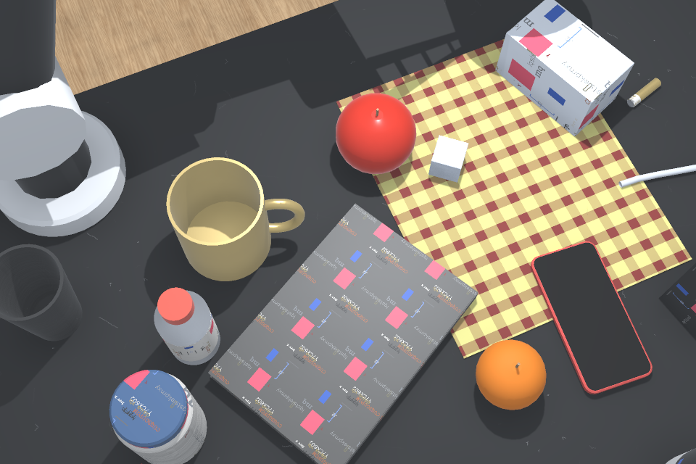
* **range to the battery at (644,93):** 97cm
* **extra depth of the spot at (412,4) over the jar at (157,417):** 30cm
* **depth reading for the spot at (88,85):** 182cm
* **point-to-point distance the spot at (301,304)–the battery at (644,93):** 45cm
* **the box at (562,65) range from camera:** 91cm
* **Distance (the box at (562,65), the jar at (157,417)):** 53cm
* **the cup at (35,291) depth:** 86cm
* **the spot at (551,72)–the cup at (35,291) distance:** 56cm
